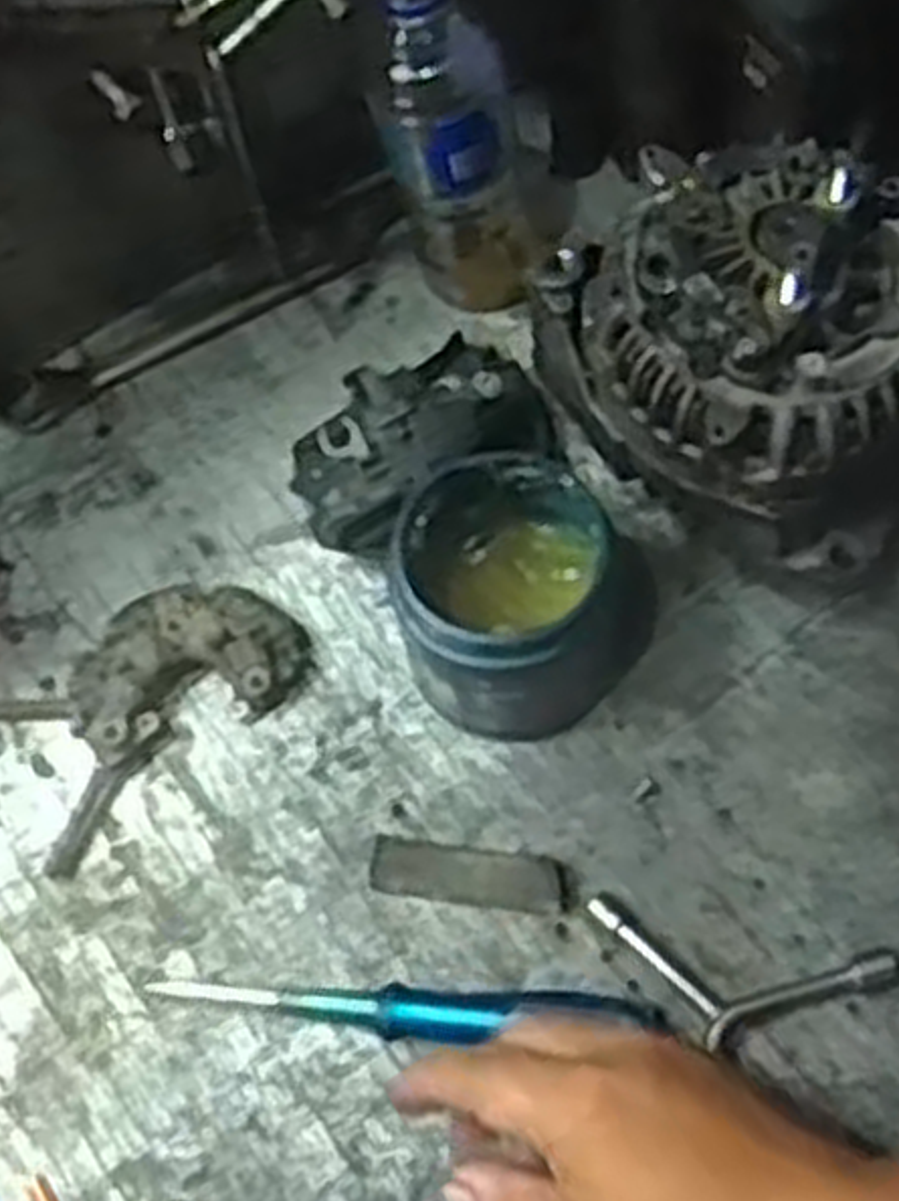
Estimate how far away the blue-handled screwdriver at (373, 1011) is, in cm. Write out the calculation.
Edge pixels: (152, 998), (659, 1014)
Actual span parallel to the image plane ≈ 20.0 cm
Apparent span = √((659 - 152)² + (1014 - 998)²) = 507 px
Focal length ≈ 1580 px
Distance = focal length · actual span / apparent span = 1580 · 20.0 / 507 = 62.3 cm
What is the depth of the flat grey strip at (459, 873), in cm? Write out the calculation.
Edge pixels: (367, 864), (575, 891)
Actual span parallel to the image plane ≈ 8.7 cm
Apparent span = √((575 - 367)² + (891 - 864)²) = 210 px
Distance = focal length · actual span / apparent span = 1580 · 8.7 / 210 = 65.5 cm
